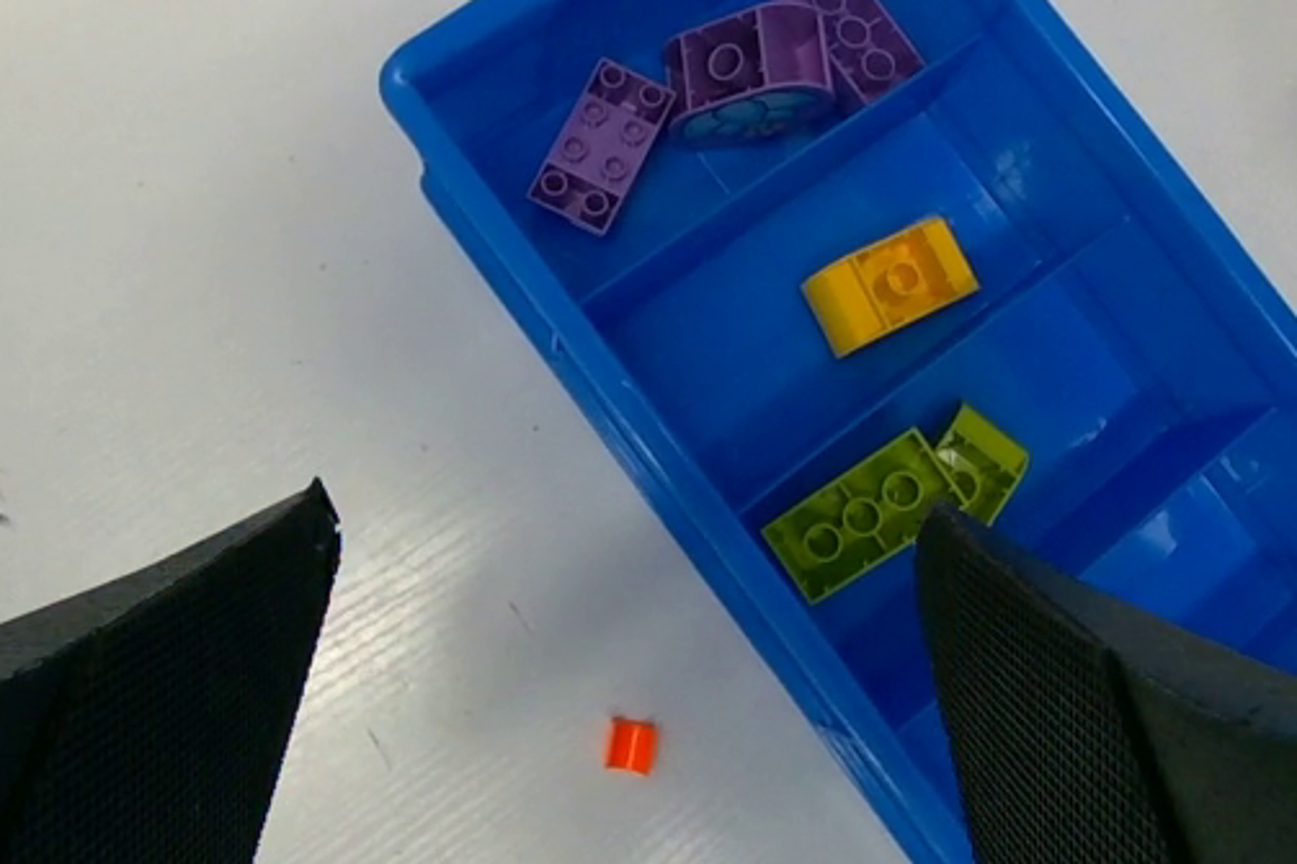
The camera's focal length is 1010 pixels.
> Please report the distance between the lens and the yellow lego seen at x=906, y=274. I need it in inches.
About 14.9 in
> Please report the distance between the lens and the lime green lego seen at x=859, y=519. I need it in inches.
About 13.6 in
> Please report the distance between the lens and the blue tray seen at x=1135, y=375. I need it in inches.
About 15.5 in
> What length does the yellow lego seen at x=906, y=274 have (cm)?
About 5.9 cm
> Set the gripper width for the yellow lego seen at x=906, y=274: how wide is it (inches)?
About 1.3 in
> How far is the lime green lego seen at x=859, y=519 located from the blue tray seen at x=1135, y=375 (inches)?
About 5.4 in
